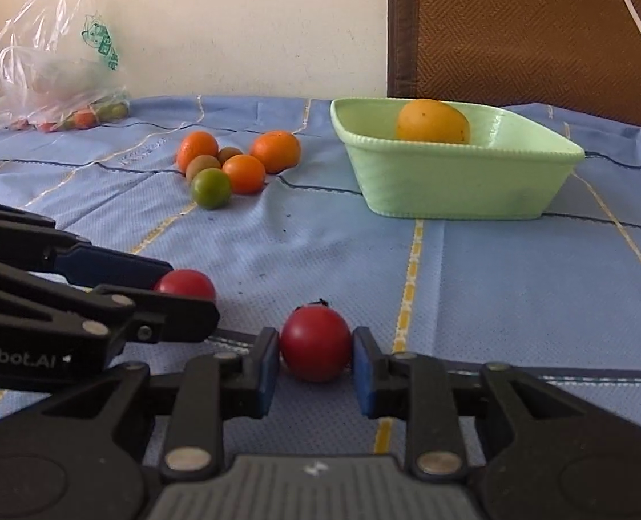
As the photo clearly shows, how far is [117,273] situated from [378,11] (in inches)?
17.86

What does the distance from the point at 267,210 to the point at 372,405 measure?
19.0 centimetres

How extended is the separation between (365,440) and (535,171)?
0.198m

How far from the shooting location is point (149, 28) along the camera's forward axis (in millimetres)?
541

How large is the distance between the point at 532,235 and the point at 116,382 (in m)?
0.254

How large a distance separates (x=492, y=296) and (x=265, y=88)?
18.39 inches

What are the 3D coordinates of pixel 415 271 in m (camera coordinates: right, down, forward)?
(0.050, 0.006, 0.220)

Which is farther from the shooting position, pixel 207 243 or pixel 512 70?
pixel 512 70

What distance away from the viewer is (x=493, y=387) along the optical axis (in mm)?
81

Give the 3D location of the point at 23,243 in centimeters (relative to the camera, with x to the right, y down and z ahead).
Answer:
(-12.1, -0.5, 14.3)

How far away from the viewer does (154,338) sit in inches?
5.45

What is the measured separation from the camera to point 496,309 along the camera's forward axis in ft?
0.630

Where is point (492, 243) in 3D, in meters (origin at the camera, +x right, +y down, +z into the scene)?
(0.104, -0.009, 0.244)

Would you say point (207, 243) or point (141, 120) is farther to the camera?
point (141, 120)

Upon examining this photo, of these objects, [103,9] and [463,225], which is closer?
[463,225]

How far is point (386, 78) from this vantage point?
0.501 metres

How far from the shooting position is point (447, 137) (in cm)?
31.1

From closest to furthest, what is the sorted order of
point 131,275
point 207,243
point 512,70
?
point 131,275 → point 207,243 → point 512,70

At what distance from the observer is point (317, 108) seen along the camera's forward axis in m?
0.520

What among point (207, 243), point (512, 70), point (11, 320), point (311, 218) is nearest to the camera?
point (11, 320)

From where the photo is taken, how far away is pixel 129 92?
60.8 cm

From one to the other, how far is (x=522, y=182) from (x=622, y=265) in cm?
8.7

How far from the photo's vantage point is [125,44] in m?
0.564
